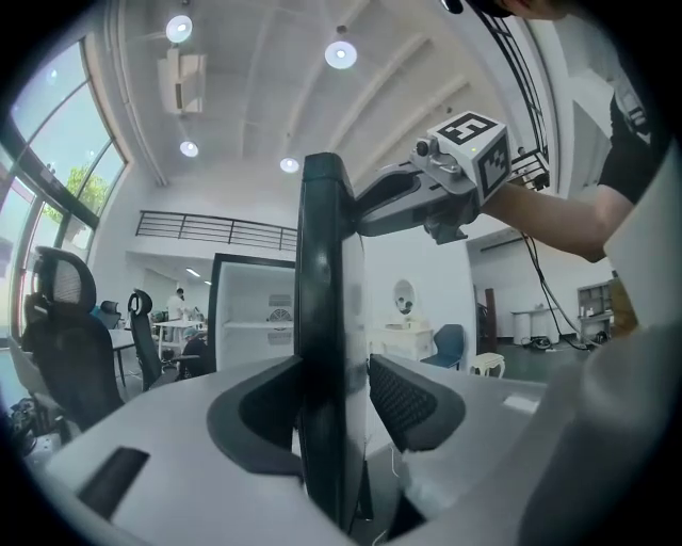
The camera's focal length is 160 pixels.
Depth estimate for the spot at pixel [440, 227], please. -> Roughly 0.224 m.
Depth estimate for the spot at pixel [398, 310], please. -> Roughly 2.663 m.
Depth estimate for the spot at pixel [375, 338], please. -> Roughly 2.617 m.
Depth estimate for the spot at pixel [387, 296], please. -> Roughly 2.877 m.
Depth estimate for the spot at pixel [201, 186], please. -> Roughly 3.451 m.
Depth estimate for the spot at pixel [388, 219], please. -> Roughly 0.152 m.
